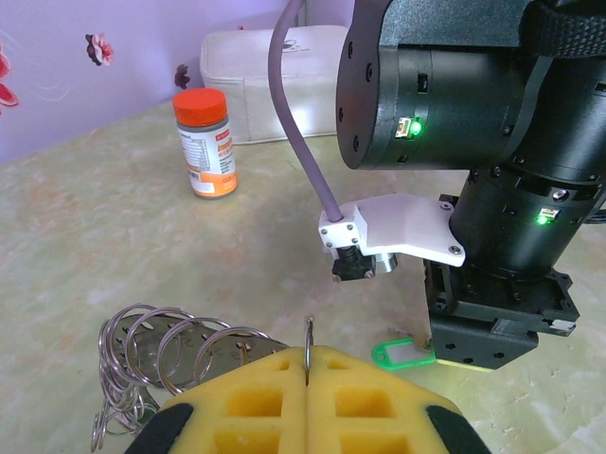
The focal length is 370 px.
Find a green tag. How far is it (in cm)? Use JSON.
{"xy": [394, 355], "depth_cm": 27.1}
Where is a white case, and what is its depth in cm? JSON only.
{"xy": [234, 56], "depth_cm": 51.9}
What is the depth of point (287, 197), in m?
0.421
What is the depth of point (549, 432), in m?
0.231
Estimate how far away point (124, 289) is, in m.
0.320
